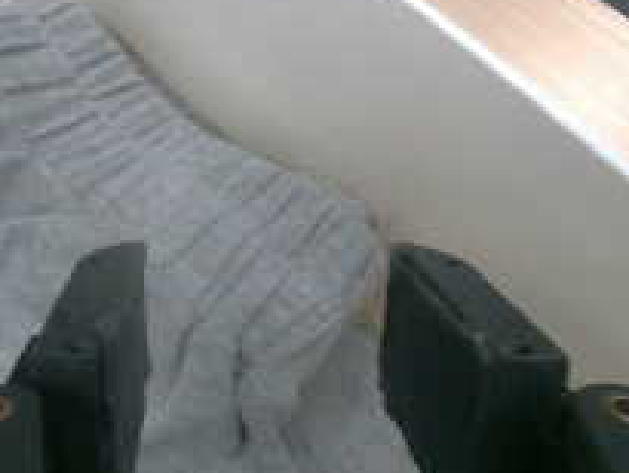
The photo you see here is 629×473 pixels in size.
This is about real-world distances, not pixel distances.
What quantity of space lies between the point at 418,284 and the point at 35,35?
0.467 feet

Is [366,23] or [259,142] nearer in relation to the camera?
[366,23]

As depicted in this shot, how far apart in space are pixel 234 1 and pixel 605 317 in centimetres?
11.6

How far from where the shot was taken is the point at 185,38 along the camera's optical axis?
0.643ft

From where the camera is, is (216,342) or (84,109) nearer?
(216,342)

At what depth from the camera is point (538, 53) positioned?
29.3 cm

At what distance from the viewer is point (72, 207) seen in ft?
0.544

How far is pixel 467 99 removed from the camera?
147 mm

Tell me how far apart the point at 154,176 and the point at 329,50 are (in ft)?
0.185

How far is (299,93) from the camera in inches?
6.96

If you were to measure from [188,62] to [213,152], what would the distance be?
0.035 meters

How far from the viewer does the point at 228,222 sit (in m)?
0.168

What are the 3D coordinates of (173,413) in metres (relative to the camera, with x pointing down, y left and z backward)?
(0.040, 0.032, -0.149)

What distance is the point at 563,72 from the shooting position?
0.292 meters

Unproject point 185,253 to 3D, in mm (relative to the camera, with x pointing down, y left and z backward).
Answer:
(4, 32, -164)

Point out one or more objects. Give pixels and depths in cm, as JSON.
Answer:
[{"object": "ribbed waistband", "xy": [231, 234], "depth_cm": 16.6}]

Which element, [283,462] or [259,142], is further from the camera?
[259,142]

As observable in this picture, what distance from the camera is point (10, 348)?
0.158 m
